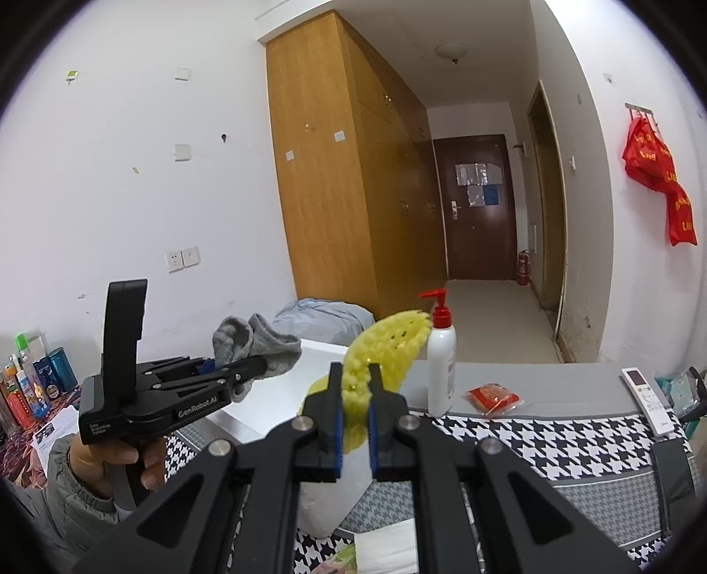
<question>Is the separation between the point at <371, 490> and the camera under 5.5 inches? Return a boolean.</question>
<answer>false</answer>
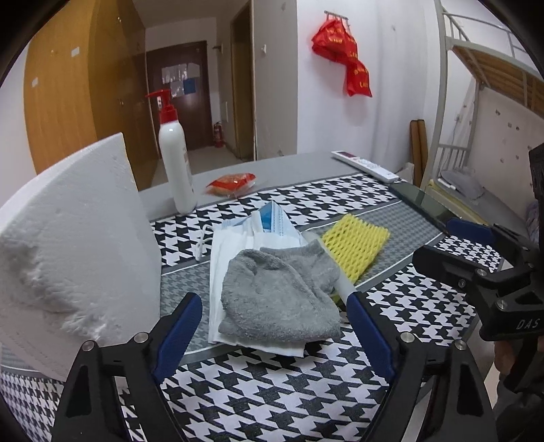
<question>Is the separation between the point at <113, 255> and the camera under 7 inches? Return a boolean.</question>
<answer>true</answer>
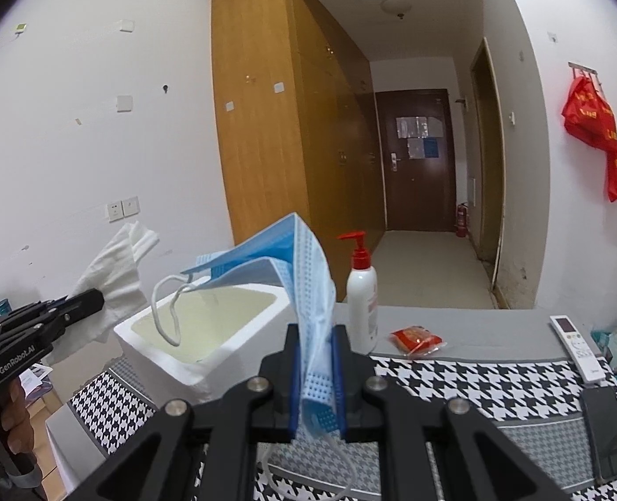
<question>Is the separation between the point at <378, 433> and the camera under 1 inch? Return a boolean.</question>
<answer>false</answer>
